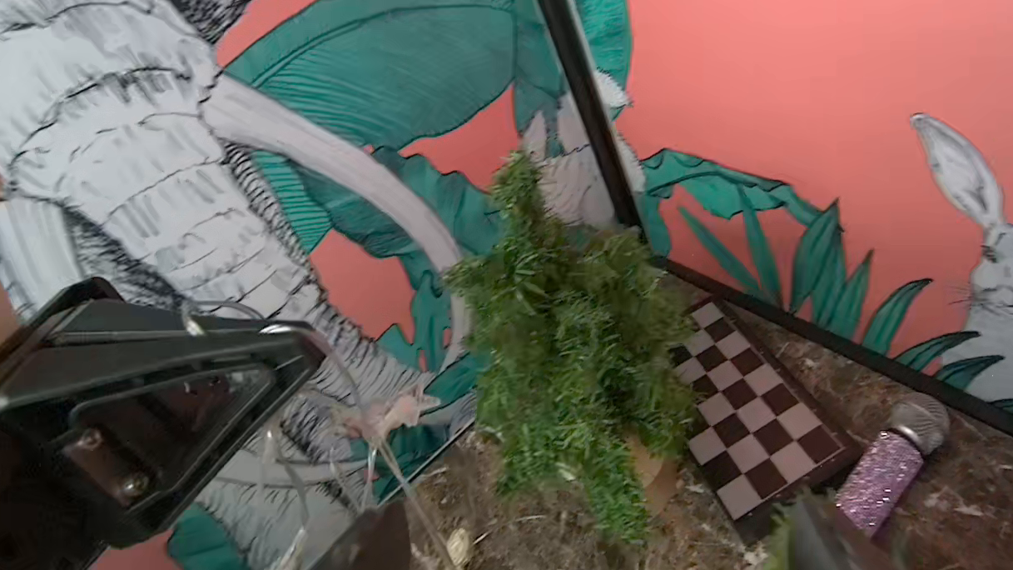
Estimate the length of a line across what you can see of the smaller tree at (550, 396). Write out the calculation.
Real size ≈ 25.7 cm
Opposite edges: (508, 493), (621, 233)
Apparent size = sqrt((621 - 508)^2 + (493 - 233)^2) = 283 px
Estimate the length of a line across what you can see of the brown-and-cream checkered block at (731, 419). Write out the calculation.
Real size ≈ 14.0 cm
Opposite edges: (691, 452), (788, 373)
Apparent size = sqrt((788 - 691)^2 + (452 - 373)^2) = 125 px
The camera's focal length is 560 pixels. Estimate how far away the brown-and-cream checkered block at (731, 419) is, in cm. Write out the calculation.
Distance = focal length * real size / apparent size = 560 * 14.0 / 125 = 62.7 cm
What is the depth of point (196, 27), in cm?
54.3
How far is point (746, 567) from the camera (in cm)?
53.2
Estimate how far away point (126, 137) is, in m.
0.530
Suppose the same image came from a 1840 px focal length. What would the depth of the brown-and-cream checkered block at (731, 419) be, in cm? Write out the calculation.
Distance = focal length * real size / apparent size = 1840 * 14.0 / 125 = 206.1 cm
